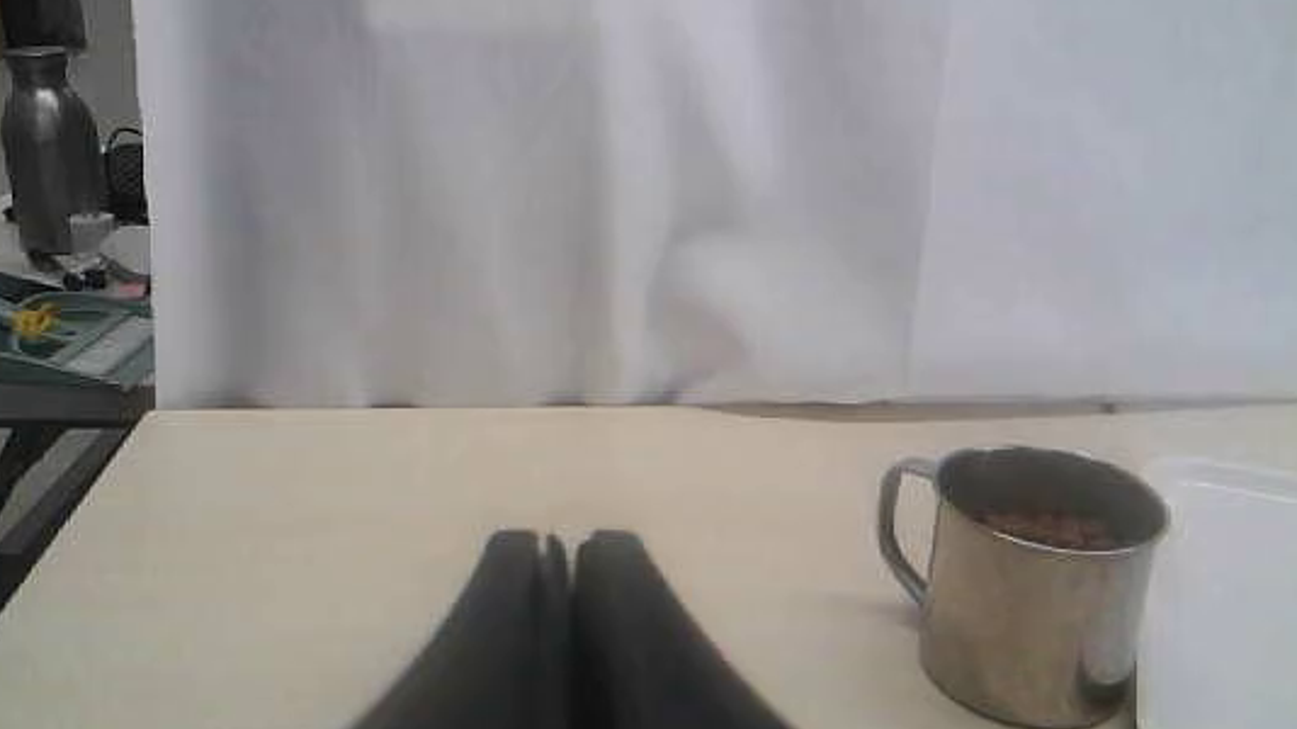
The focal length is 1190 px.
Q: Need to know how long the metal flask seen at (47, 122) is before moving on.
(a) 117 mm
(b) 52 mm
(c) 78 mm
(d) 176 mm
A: (d)
